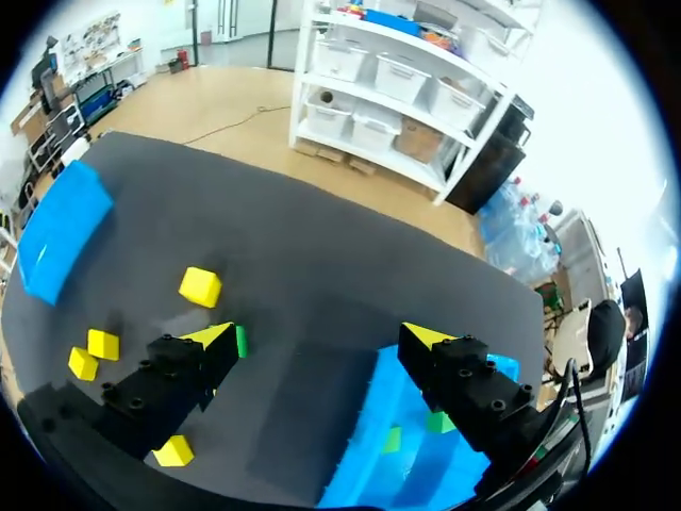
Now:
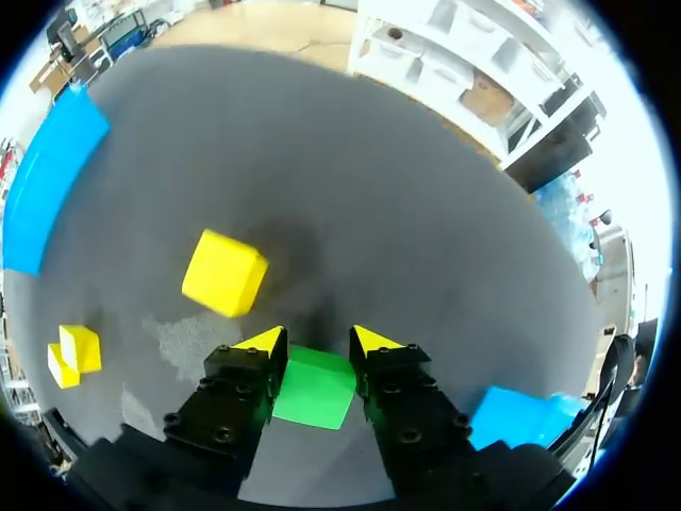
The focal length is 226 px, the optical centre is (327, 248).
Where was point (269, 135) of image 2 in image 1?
[220, 216]
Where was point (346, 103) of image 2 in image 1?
[262, 190]
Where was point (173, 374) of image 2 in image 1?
hidden
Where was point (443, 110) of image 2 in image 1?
[377, 159]
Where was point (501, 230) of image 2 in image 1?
[367, 248]
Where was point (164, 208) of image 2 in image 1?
[165, 259]
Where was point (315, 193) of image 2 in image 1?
[244, 246]
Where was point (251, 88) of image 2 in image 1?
[207, 184]
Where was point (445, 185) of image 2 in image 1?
[320, 230]
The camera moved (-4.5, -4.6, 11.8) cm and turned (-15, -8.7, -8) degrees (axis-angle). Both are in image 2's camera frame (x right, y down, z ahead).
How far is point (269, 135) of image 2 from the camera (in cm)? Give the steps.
In image 1: (220, 216)
Lens distortion: too large to triangulate
Depth ~ 14.3 cm
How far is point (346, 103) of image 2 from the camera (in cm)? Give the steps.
In image 1: (262, 190)
Lens distortion: too large to triangulate
Depth ~ 15.5 cm
